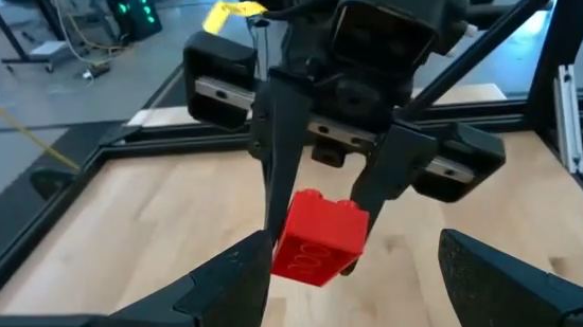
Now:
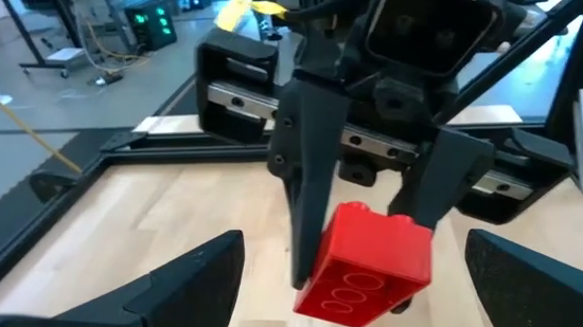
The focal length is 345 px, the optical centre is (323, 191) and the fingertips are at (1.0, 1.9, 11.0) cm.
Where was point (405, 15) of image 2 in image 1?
[360, 27]
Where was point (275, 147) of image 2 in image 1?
[253, 135]
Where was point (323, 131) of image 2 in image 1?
[291, 125]
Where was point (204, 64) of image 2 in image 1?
[190, 63]
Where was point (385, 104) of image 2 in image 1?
[345, 101]
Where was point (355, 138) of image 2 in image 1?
[323, 127]
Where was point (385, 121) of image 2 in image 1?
[347, 115]
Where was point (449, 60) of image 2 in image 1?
[404, 63]
